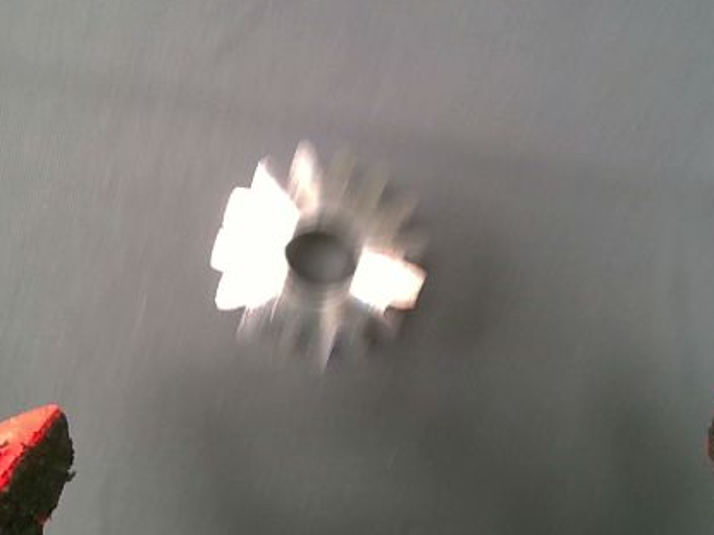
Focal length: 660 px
Operator: Estimate how far from the lens the smaller gear at 319,265 is. Tell me briefly.
Robot: That's 149 millimetres.
Operator: Point 344,286 — depth? Tell me briefly.
Robot: I'd estimate 148 millimetres.
Operator: What's the distance to point 463,79 from the camera position? Tell me briefly.
Robot: Maybe 158 millimetres.
Operator: Point 491,498 is how far from the camera? Tell me briefly.
Robot: Its depth is about 163 millimetres.
Operator: Give an estimate of the distance between the smaller gear at 319,265 and point 344,286. Tell me briefly.
Robot: Straight line: 7 millimetres.
